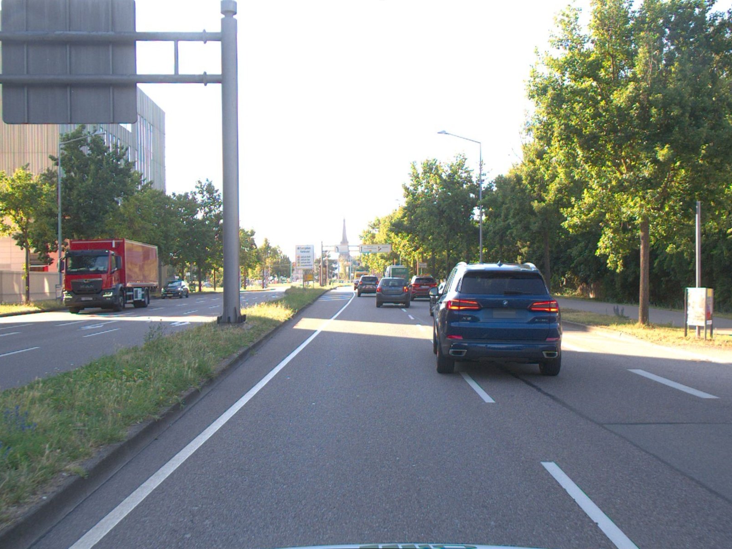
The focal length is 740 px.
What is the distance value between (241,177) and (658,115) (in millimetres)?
10953

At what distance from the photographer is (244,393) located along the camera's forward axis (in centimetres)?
972

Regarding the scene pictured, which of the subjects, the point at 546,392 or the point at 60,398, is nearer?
the point at 60,398

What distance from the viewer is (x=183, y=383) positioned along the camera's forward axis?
893cm

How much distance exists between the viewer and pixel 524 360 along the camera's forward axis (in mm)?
10521

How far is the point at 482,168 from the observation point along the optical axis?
50.6m

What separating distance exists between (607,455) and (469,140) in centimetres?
4184

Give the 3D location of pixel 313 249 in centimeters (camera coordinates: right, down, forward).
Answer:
(-457, -208, 6427)

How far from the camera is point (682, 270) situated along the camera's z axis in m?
33.1

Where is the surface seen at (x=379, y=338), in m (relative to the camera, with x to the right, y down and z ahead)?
(0.35, 1.54, 18.57)

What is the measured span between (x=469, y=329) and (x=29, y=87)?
1349cm

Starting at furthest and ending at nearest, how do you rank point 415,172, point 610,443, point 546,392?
point 415,172
point 546,392
point 610,443

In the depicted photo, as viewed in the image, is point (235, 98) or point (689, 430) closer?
point (689, 430)

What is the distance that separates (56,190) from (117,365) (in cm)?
4113

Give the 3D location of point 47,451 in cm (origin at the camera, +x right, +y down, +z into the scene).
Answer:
(-231, 123, 541)

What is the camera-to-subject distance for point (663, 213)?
2211 cm

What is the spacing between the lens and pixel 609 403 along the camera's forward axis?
930 centimetres

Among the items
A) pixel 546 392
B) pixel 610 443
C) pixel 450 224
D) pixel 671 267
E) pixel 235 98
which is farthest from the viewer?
pixel 450 224

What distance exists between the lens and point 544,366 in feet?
36.4

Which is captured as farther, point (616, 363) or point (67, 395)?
point (616, 363)

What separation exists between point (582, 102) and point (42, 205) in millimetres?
31850

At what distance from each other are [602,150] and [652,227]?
322 cm

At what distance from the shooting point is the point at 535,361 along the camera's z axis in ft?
34.5
